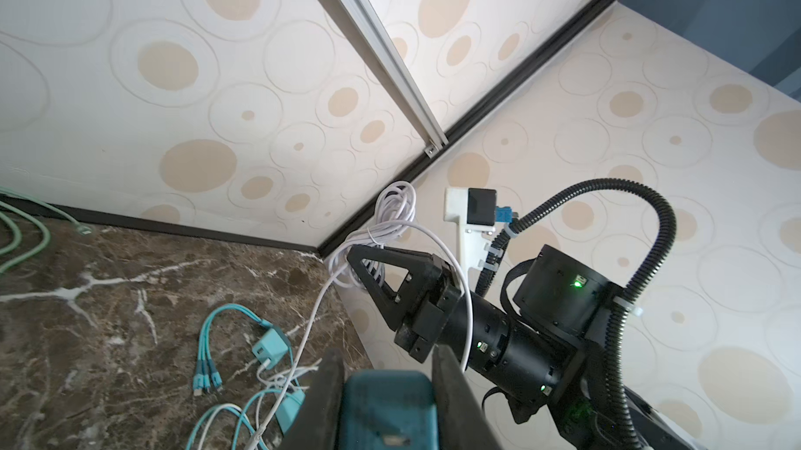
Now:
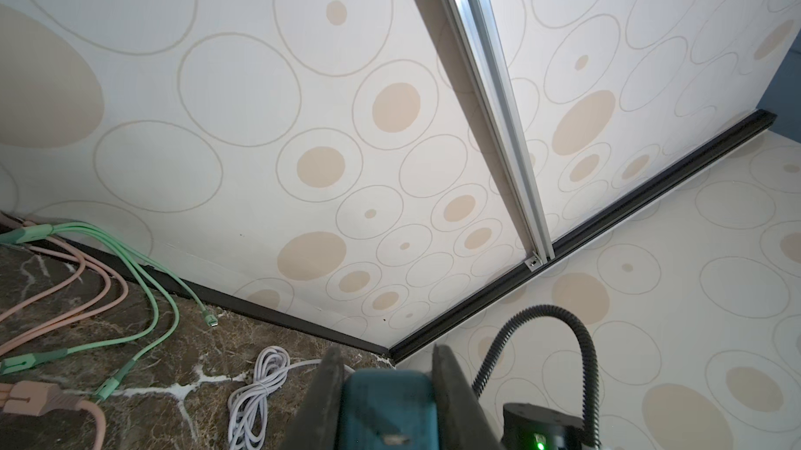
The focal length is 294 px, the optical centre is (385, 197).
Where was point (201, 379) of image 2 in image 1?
[91, 282]
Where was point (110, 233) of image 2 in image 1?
out of view
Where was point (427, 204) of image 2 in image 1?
[307, 100]
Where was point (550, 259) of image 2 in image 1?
[445, 145]
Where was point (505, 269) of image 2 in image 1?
[408, 159]
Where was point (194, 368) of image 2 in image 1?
[81, 275]
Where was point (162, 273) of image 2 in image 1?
[20, 199]
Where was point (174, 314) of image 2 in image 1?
[43, 233]
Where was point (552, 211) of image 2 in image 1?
[439, 98]
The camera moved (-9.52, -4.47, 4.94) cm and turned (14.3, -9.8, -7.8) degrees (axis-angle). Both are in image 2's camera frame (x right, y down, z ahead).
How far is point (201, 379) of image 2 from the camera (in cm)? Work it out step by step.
Same point in image 1: (91, 282)
Lens distortion: small, but non-square pixels can throw off triangulation
Depth by eye ~ 30.7 cm
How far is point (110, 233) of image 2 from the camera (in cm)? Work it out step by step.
Same point in image 1: out of view, so can't triangulate
Depth by eye ~ 31.2 cm
